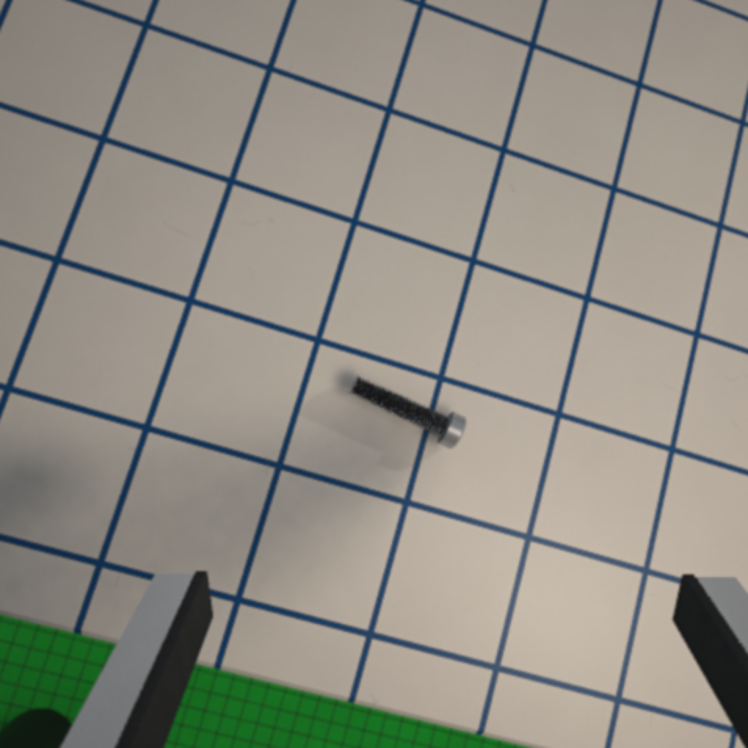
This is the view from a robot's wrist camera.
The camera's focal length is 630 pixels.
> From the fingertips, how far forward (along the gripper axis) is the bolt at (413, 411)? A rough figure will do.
0.09 m
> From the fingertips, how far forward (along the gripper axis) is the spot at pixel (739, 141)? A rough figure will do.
0.17 m
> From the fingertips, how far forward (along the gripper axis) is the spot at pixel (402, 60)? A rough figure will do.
0.17 m
